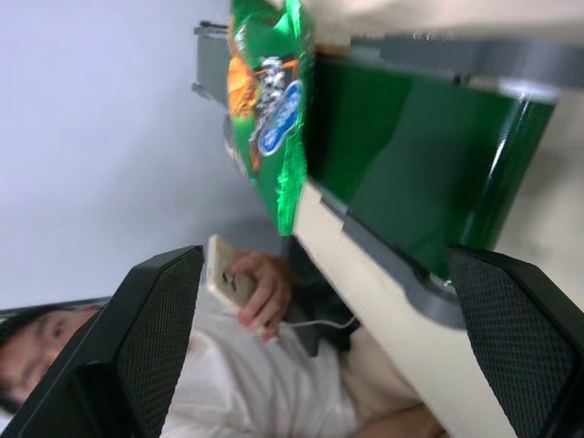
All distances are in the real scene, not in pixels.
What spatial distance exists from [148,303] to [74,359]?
0.58 inches

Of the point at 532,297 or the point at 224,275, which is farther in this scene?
the point at 224,275

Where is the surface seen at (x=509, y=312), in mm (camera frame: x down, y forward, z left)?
(19, 73, -45)

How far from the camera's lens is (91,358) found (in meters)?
0.057

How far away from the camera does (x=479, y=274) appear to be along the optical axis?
0.278 ft

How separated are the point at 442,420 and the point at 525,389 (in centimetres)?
23.1

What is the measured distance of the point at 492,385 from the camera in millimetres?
80

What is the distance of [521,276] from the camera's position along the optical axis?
0.073 metres

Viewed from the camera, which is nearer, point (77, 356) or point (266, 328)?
point (77, 356)

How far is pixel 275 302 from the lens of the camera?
512 mm

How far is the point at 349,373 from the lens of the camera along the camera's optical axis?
28.56 inches

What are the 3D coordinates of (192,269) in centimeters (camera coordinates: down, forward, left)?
(1.3, 9.4, 2.6)

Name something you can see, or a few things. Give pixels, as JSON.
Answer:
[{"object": "conveyor", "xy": [411, 172]}]

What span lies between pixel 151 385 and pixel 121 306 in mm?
16

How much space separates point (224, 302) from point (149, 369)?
1.341ft

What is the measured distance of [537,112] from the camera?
0.123 metres

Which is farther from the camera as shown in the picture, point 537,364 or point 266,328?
point 266,328

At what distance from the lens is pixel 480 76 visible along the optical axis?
0.126 meters
